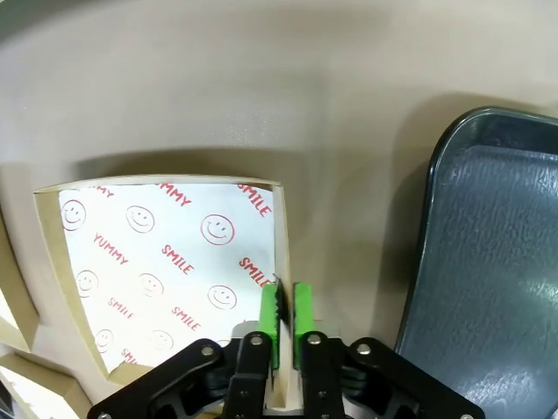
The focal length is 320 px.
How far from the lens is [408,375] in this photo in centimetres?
8.0

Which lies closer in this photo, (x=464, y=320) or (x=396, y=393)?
(x=396, y=393)

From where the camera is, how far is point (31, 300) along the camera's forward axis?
0.200 m

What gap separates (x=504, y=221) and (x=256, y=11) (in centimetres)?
16.3

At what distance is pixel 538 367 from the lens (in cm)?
18.2

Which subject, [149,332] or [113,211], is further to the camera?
[149,332]

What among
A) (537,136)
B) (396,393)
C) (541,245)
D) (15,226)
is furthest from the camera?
(15,226)

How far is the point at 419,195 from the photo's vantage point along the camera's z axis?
0.484 ft

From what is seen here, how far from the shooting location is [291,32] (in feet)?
0.408

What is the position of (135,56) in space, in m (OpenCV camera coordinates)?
(-0.069, -0.074, 0.131)

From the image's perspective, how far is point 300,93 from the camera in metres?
0.134

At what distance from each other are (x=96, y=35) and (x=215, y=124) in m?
0.082

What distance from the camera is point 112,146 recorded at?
0.148 metres

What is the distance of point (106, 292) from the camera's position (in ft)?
0.573

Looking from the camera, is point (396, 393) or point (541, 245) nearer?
point (396, 393)

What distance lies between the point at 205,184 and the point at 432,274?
0.128 m

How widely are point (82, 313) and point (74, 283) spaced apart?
0.021 metres

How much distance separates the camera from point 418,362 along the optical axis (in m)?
0.181

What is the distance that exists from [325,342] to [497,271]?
12.6 cm

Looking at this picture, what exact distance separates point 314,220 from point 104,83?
0.128 metres

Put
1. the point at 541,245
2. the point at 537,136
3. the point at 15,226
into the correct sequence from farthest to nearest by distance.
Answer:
the point at 15,226 → the point at 541,245 → the point at 537,136

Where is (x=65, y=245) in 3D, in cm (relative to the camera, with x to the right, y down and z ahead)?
(-12.0, 1.9, 15.0)

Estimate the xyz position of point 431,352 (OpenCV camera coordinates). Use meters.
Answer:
(0.100, 0.093, 0.177)
